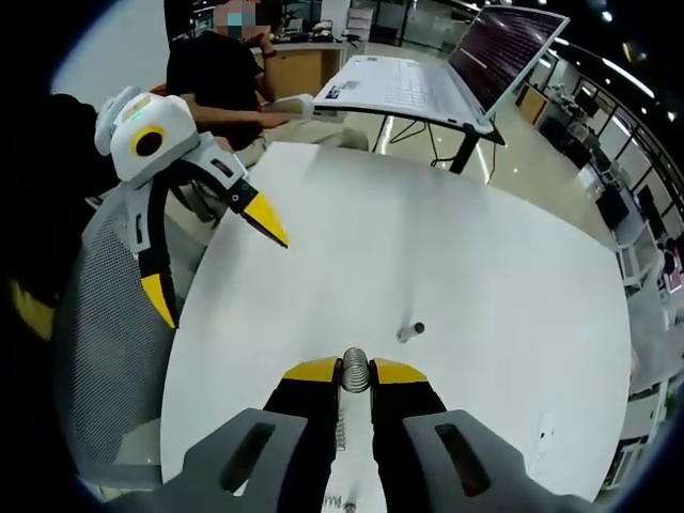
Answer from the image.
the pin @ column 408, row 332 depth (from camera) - 22.4 cm.
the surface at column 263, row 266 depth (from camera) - 28.6 cm.
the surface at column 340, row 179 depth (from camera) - 36.7 cm.
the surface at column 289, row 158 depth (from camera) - 38.7 cm.
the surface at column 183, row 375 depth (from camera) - 20.6 cm.
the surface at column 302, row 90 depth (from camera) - 150.7 cm.
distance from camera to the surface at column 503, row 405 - 21.5 cm.
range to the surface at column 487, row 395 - 22.4 cm.
